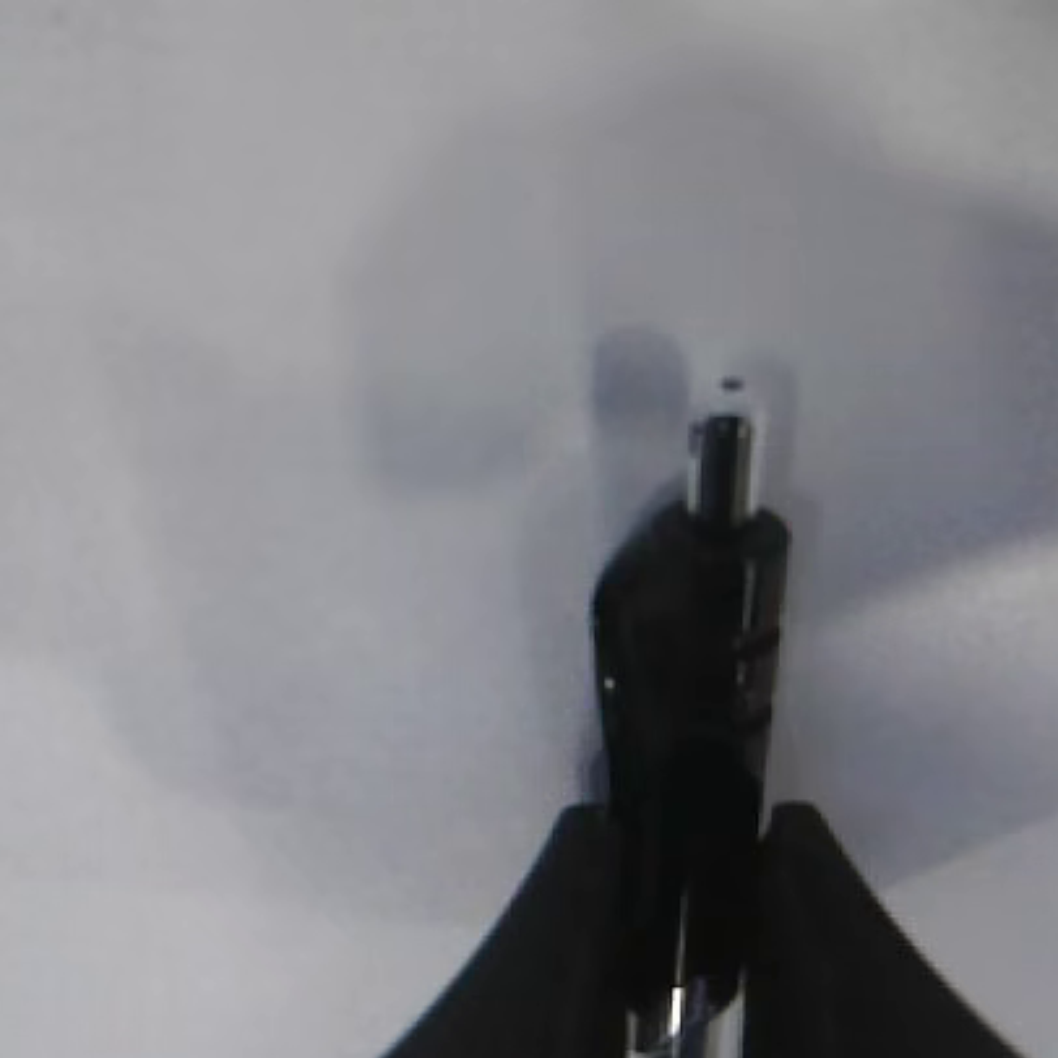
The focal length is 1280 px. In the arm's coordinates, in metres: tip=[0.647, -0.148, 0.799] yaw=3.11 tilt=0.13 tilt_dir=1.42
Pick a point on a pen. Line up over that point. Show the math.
Pen: at (697, 783)
Spot straight below the gripper: (680, 844)
Gap right in the picture ≈ 0.001 m
Gap up in the picture ≈ 0.014 m
Picture right, in the arm's axes = (cos(yaw), sin(yaw)) = (cos(3.11), sin(3.11)) = (-1.000, 0.032)
Picture up, in the arm's axes = (-sin(yaw), cos(yaw)) = (-0.032, -1.000)
Move = gap right × picture right + gap up × picture up = 0.001 × (-1.000, 0.032) + 0.014 × (-0.032, -1.000) = (-0.001, -0.014) m
New position = tip + move = (0.647, -0.148) + (-0.001, -0.014) = (0.646, -0.162) m
Distance to move = √((-0.001)² + (-0.014)²) = 0.014 m
Lined up before the move (within 0.02 m)? 0.014 < 0.02, so yes
